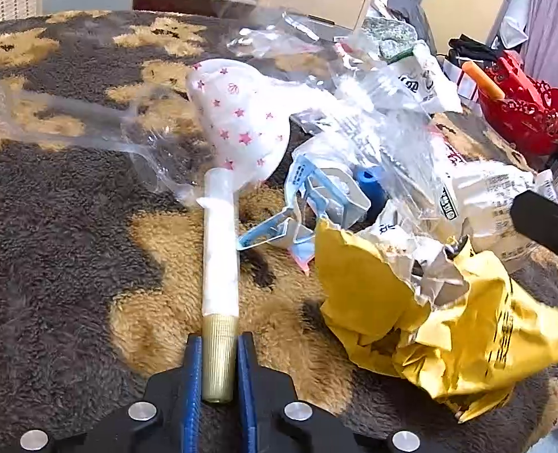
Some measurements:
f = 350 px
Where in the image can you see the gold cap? (x=220, y=359)
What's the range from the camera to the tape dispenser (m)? I can't spot any tape dispenser.
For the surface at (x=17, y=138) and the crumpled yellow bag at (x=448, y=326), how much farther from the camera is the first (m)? 0.051 m.
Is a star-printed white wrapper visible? Yes.
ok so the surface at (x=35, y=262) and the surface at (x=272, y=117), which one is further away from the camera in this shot The surface at (x=272, y=117).
